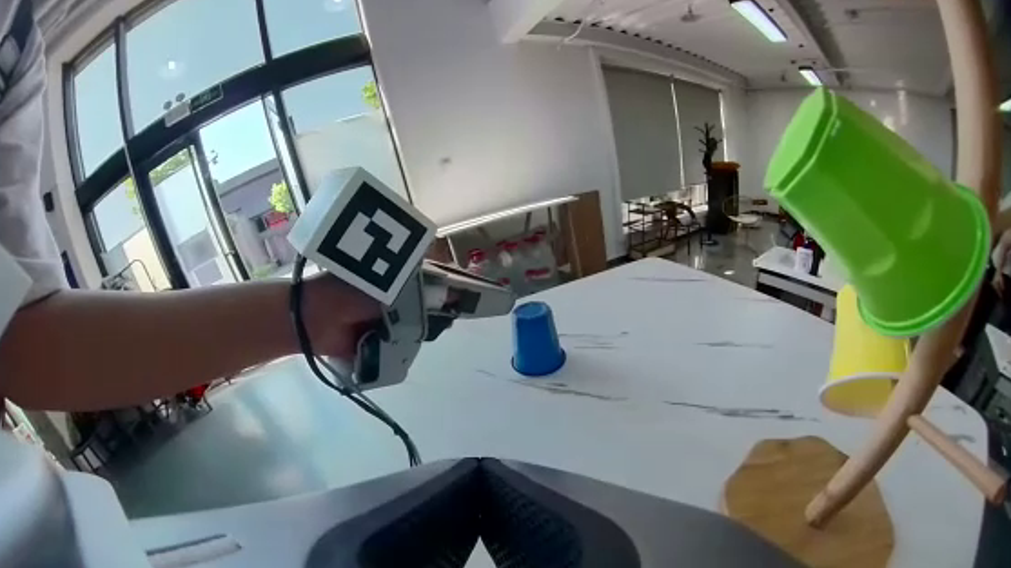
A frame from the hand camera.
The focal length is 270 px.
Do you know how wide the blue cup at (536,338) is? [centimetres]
Just about 5.6 centimetres.
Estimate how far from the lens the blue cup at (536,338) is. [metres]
It's 0.326 metres away.
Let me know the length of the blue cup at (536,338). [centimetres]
I'd put the blue cup at (536,338) at 9.4 centimetres.
